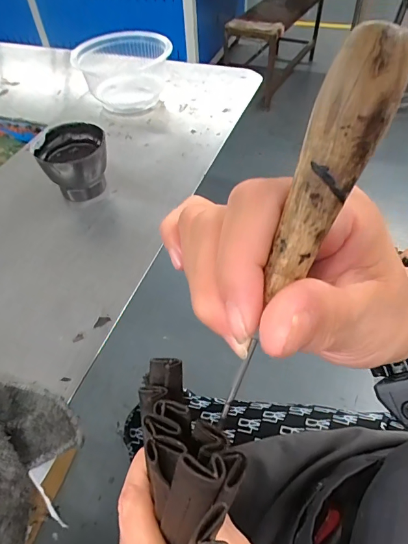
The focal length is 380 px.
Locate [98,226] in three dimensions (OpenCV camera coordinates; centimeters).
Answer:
(-9.4, -4.0, 34.1)

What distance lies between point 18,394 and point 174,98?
0.386 metres

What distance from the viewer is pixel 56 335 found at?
26.9 cm

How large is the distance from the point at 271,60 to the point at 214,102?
5.540 ft

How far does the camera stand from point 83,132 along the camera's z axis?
357mm

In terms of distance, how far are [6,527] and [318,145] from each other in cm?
22.7

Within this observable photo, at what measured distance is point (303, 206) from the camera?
0.341ft

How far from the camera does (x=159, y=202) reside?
36.2 cm

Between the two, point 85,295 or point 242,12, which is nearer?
point 85,295

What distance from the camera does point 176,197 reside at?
0.366m

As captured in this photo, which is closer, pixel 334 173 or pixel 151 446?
pixel 334 173

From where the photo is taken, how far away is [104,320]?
0.276m

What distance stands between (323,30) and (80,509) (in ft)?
8.192

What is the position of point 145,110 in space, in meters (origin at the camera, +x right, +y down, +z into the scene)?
(-0.070, -0.196, 0.464)

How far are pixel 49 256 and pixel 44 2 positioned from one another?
2091 mm

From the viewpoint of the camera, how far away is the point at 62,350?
0.261 m

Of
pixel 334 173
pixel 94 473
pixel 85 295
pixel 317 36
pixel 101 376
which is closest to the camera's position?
pixel 334 173

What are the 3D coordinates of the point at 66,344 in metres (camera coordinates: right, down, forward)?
(-0.095, 0.050, 0.264)

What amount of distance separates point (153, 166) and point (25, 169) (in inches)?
5.16

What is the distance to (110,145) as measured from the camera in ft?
1.364

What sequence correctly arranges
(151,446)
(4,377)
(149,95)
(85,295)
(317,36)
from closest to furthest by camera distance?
(151,446) → (4,377) → (85,295) → (149,95) → (317,36)

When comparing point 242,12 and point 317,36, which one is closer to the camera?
point 242,12

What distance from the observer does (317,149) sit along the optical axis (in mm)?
98
